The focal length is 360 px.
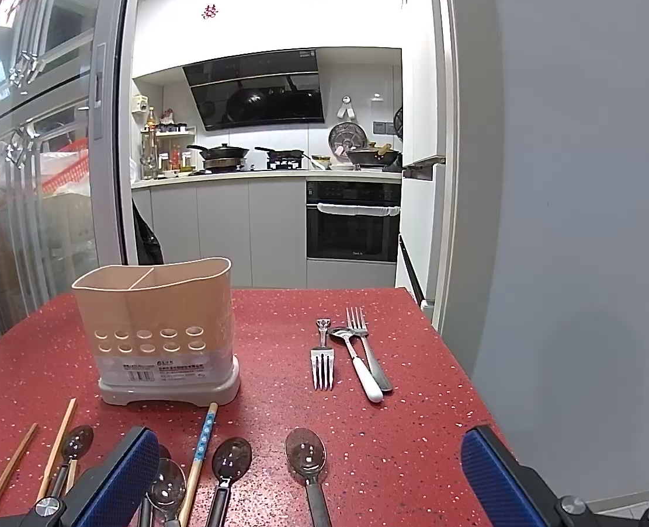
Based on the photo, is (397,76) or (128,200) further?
(397,76)

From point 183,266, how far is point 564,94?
57.2 cm

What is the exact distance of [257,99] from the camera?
231.2cm

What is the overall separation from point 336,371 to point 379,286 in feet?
5.516

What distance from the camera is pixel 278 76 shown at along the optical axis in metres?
2.150

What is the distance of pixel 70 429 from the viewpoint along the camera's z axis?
0.837ft

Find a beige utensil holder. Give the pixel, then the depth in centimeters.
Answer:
(163, 335), 29.2 centimeters

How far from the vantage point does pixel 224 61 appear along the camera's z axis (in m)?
1.991

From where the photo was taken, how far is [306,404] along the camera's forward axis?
1.067 feet

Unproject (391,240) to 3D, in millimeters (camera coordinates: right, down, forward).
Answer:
(370, -132, 1975)

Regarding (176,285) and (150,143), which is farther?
(150,143)

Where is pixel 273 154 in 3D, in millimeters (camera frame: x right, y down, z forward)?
(-309, -690, 2180)

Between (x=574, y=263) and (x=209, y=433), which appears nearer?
(x=209, y=433)

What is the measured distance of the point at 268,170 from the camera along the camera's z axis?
2205mm

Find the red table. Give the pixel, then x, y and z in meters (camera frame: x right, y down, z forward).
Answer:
[412,454], at (0.074, 0.153, 0.258)

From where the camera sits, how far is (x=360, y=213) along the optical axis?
192.8 centimetres

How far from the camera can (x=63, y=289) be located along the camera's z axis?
30.50 inches

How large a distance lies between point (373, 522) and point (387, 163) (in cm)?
199.5

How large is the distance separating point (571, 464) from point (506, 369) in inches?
12.49

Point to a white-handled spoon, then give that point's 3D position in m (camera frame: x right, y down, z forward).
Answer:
[362, 367], at (0.042, 0.112, 0.378)
